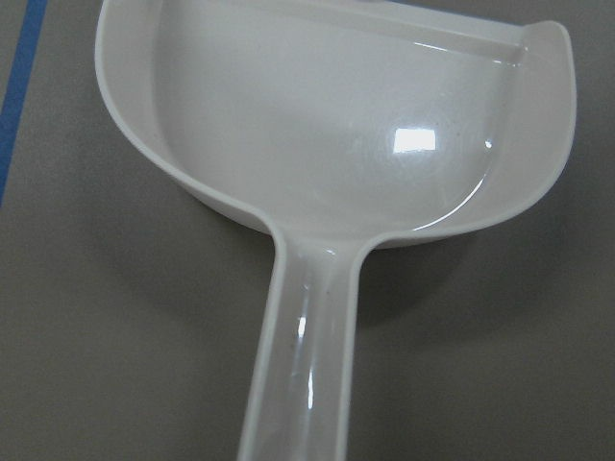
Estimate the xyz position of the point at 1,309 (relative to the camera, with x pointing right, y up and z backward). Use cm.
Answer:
(-14.3, -3.6, -20.8)

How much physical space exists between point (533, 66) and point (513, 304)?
13.5 centimetres

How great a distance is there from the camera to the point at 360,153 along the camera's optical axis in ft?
0.79

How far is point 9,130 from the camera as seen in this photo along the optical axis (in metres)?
0.23

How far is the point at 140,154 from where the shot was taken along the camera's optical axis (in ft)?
0.77

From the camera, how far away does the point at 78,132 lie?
9.15 inches

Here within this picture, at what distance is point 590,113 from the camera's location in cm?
26.1

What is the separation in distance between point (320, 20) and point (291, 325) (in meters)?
0.18

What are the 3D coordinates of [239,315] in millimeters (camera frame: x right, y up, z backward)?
(-33, -40, -216)

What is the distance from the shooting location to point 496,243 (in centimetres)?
23.7

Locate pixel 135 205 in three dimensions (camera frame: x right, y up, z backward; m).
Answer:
(-0.087, 0.014, -0.226)

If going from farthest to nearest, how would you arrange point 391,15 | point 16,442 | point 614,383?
point 391,15, point 614,383, point 16,442

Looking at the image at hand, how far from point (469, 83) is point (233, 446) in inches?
9.06

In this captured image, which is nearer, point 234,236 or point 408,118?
point 234,236

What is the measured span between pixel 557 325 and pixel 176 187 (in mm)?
208

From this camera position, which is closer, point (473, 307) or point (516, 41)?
point (473, 307)

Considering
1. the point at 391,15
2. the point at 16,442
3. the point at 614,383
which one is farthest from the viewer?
the point at 391,15

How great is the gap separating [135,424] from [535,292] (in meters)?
0.21

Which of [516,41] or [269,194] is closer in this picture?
[269,194]

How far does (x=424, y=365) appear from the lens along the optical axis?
21.8 centimetres

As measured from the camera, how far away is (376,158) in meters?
0.24

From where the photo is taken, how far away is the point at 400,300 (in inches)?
8.86

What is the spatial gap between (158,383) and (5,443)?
0.225 ft
